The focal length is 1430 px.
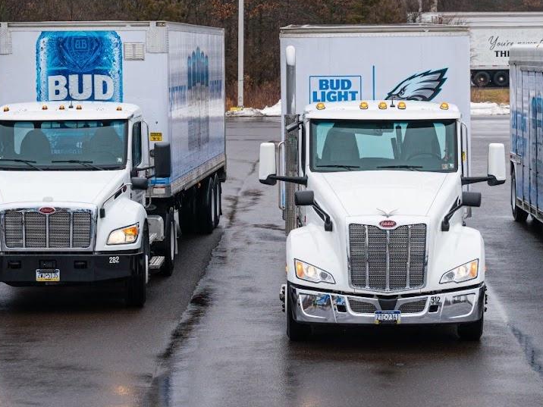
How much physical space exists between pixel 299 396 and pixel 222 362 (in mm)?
1734

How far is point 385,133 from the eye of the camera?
1622 cm

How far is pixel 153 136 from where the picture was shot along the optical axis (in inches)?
804

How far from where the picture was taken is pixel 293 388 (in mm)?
13078

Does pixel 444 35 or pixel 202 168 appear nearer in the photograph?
pixel 444 35

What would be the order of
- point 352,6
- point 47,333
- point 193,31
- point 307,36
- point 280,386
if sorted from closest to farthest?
point 280,386, point 47,333, point 307,36, point 193,31, point 352,6

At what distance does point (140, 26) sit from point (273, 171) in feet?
17.2

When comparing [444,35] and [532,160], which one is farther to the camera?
[532,160]

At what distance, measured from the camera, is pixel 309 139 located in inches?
641

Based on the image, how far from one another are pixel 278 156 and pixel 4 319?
376 cm

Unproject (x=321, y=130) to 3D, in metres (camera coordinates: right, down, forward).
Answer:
(0.57, -0.83, 16.29)

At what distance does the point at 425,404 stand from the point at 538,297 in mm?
6235

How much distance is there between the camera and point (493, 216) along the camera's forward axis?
2740cm

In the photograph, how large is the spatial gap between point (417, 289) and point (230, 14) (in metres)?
59.3

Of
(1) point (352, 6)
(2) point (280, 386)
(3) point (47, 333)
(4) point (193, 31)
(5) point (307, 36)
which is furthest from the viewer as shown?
(1) point (352, 6)

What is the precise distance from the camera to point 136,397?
42.1 ft

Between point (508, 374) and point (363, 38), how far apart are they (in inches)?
268

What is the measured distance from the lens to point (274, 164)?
1615cm

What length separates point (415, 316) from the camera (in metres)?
14.5

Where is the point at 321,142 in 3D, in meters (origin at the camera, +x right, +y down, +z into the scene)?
(0.57, -0.70, 16.24)

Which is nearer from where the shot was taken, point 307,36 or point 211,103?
point 307,36

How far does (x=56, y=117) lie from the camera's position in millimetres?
18945

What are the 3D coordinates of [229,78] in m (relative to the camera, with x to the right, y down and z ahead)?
(-2.01, -6.01, 68.77)
